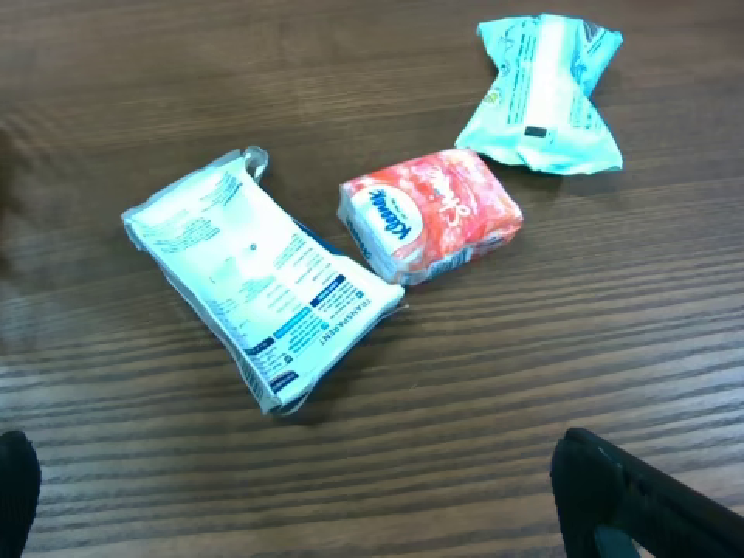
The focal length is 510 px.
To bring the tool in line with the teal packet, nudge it right.
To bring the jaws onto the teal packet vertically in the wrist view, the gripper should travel 1 inch up.
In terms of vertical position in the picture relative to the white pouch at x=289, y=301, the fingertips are further down.
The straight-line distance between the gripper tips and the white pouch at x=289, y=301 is 5 inches.
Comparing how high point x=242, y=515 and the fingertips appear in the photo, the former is lower.
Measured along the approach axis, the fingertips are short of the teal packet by 8 inches.
